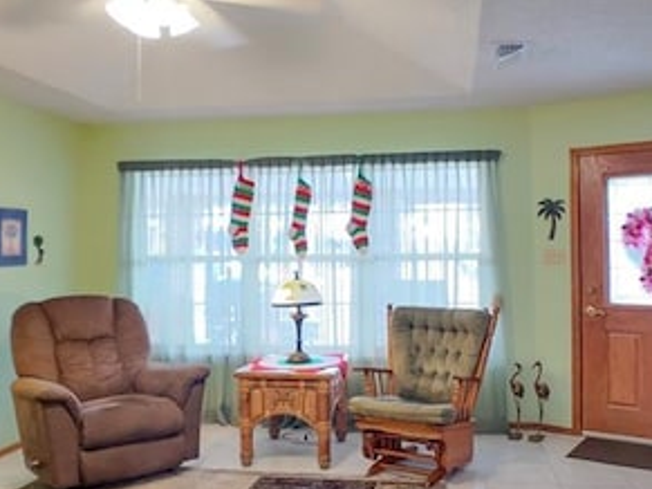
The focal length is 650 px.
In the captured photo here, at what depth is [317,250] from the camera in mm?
4912

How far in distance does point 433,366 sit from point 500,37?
6.73 feet

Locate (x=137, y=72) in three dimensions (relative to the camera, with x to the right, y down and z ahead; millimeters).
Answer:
(-1205, -1123, 4364)

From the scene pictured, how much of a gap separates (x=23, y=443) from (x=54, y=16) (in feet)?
7.38

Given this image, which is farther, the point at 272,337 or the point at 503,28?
the point at 272,337

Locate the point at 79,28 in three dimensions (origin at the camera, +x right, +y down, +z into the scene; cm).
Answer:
(-131, -117, 364)

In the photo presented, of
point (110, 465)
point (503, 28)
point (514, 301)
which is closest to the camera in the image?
point (503, 28)

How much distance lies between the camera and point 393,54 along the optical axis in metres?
3.92

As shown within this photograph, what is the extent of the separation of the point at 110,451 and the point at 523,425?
106 inches

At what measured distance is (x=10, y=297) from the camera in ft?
15.1

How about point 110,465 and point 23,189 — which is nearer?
point 110,465

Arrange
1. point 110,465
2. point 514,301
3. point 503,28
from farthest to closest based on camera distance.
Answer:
1. point 514,301
2. point 110,465
3. point 503,28

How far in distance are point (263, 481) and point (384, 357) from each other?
1.34 meters

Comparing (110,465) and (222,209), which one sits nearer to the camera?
(110,465)

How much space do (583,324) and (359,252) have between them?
166 centimetres

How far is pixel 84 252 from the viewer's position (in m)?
5.35

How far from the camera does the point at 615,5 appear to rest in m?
2.62

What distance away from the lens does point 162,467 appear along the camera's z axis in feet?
12.7

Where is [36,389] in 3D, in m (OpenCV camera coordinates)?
(-1.48, 0.75, 3.61)

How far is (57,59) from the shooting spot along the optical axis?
3904 millimetres

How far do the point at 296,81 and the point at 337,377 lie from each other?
1925 mm

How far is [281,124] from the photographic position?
4.99 meters

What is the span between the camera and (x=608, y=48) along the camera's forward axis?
3.17 meters
